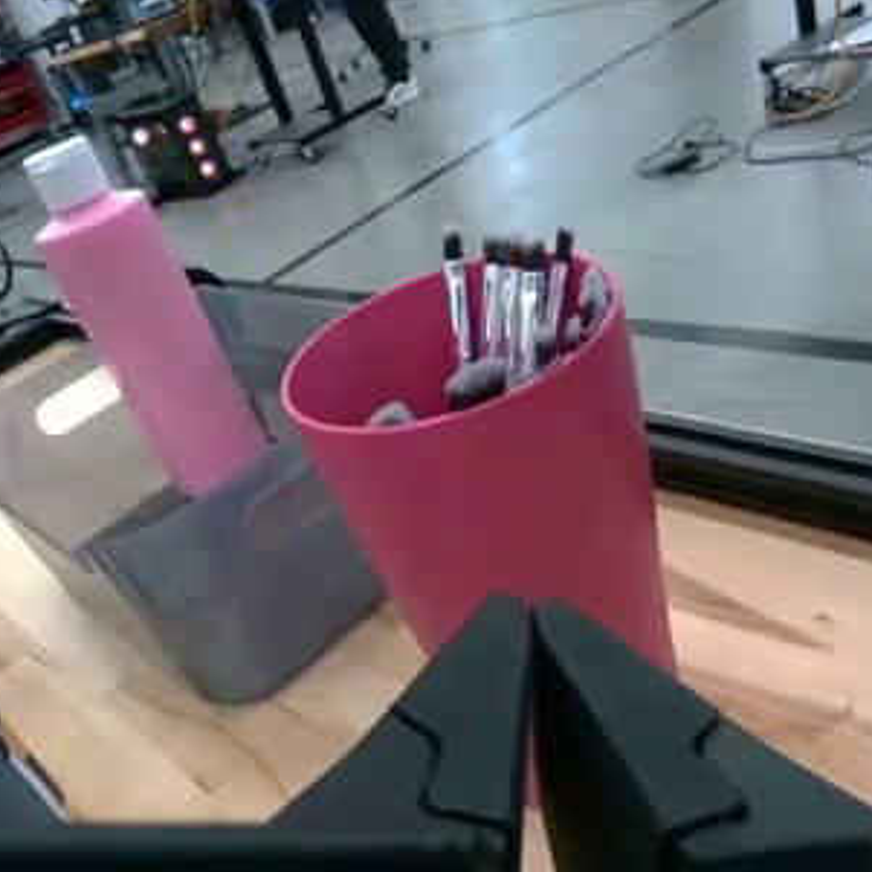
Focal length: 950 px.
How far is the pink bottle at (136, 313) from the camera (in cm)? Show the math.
Real size ≈ 4.7 cm
Edges: (91, 337), (191, 285)
Apparent size = √((191 − 91)² + (337 − 285)²) = 113 px
Depth = focal length × real size ÷ apparent size = 950 × 4.7 ÷ 113 = 39.5 cm
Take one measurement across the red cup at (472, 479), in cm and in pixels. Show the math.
Real size ≈ 6.8 cm
Edges: (337, 496), (651, 458)
Apparent size = √((651 − 337)² + (496 − 458)²) = 316 px
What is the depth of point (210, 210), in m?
4.414
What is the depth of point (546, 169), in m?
3.378
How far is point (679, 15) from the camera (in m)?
4.562
